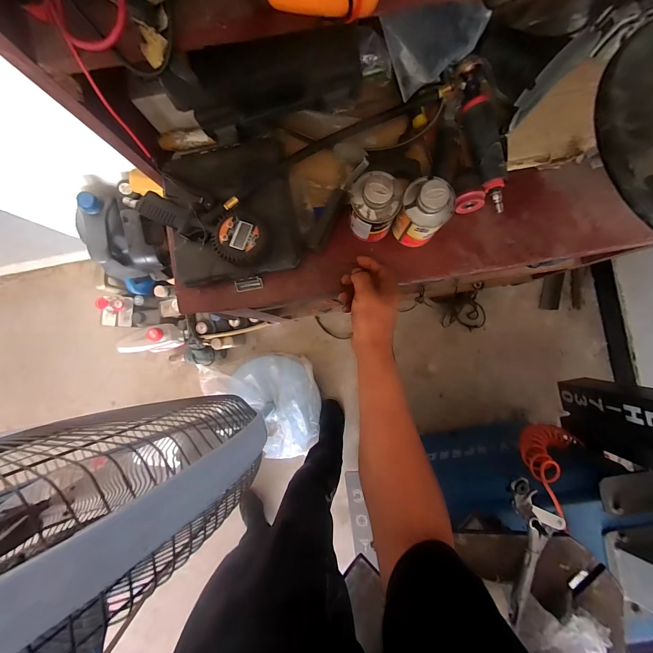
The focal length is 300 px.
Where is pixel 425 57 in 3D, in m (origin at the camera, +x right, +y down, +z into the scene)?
(0.132, -0.359, 0.390)

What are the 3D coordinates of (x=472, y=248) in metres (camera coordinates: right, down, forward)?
(0.232, -0.124, 0.466)

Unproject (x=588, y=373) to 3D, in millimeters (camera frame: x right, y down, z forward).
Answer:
(1012, 181, 1136)

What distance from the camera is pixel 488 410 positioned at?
4.019 ft

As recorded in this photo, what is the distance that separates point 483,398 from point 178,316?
4.148ft

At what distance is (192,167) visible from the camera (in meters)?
0.442

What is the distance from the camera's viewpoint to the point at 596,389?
0.820m

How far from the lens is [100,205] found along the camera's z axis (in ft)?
2.576

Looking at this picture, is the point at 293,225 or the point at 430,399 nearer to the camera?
the point at 293,225

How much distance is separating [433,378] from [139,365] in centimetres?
123.4

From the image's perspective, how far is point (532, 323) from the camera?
120.2 cm

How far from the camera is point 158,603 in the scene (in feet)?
3.934

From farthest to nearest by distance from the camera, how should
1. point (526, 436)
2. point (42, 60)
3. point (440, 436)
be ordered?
point (440, 436), point (526, 436), point (42, 60)

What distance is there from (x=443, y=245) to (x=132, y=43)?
0.419 meters

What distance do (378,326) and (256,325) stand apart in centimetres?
76.9

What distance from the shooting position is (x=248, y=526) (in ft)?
3.894

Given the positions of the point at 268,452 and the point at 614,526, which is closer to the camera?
the point at 614,526

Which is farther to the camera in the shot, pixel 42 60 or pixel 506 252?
pixel 506 252

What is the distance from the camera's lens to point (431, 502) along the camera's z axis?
354 mm

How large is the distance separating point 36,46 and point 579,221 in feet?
2.232

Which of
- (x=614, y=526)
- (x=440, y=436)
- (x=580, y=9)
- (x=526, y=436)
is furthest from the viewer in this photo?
(x=440, y=436)

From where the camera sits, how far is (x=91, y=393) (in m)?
1.198

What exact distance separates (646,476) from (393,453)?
0.746 m
